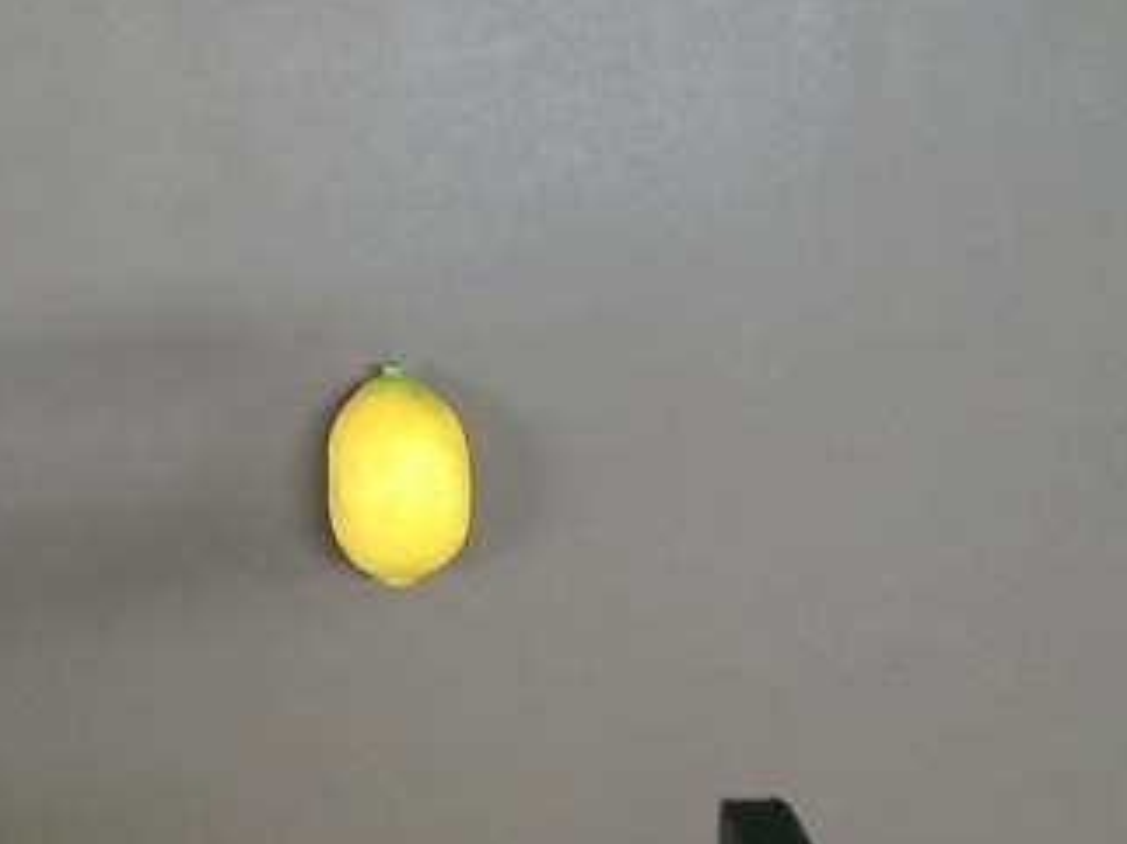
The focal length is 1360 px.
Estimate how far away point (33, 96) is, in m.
0.577
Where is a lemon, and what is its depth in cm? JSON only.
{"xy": [393, 443], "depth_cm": 54.6}
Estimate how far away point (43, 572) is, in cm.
60.3
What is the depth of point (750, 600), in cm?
61.8
